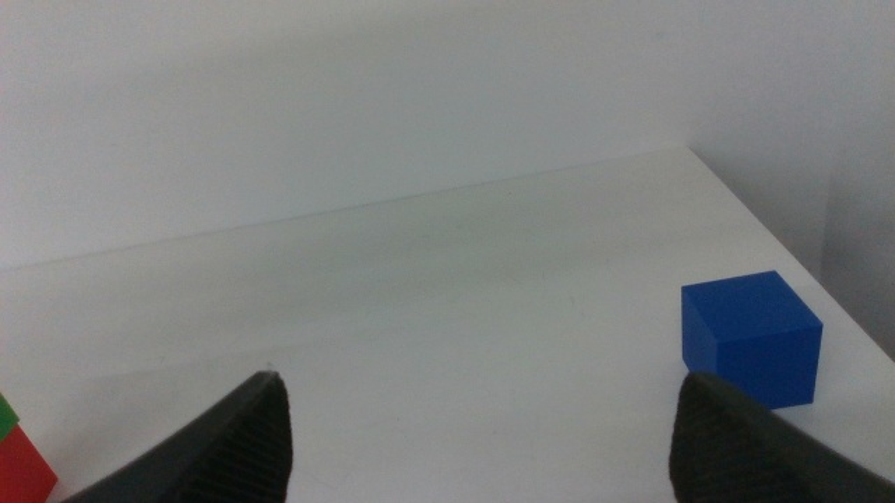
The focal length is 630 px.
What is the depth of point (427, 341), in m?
0.428
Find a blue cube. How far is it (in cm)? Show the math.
Pixel: (753, 327)
Opposite edges: (682, 341), (819, 338)
Size in pixels = sqrt((819 - 682)**2 + (341 - 338)**2) = 137 px
Real size ~ 6.7 cm
Distance from the camera = focal length * real size / size in pixels = 630 * 6.7 / 137 = 30.8 cm
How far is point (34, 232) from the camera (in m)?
0.676
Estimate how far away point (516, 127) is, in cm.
61.7
